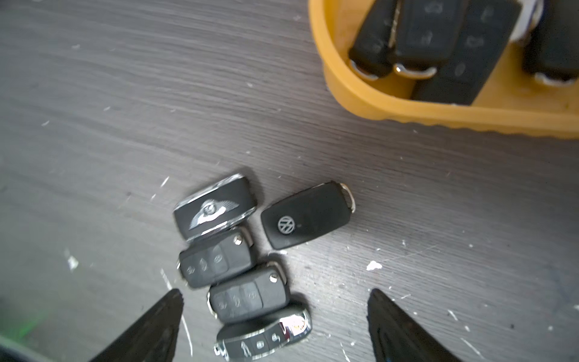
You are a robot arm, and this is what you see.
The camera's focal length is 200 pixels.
The black three-button car key seen at (248, 341) closer than 20 centimetres to the fingertips?
=> yep
